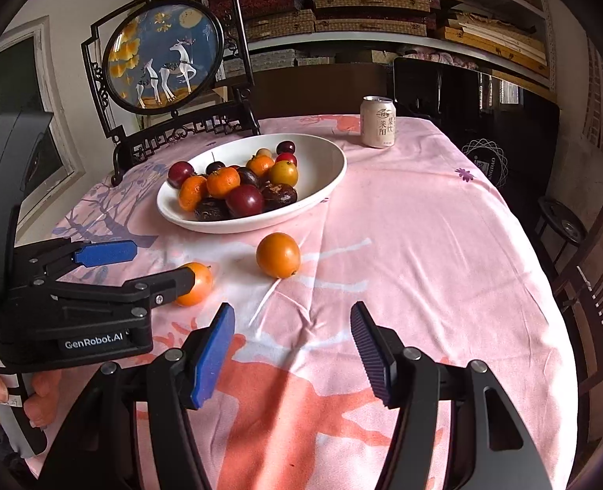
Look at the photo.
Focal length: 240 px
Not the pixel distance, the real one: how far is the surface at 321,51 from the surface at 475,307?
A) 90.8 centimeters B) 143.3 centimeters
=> B
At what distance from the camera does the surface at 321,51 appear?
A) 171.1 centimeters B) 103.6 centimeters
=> B
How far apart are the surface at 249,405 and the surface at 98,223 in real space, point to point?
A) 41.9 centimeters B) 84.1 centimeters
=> A
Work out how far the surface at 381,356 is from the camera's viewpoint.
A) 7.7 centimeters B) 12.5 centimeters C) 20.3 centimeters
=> A
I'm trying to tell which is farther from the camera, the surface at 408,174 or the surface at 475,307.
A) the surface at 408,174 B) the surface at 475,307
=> A
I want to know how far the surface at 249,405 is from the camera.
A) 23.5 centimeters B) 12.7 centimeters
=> B
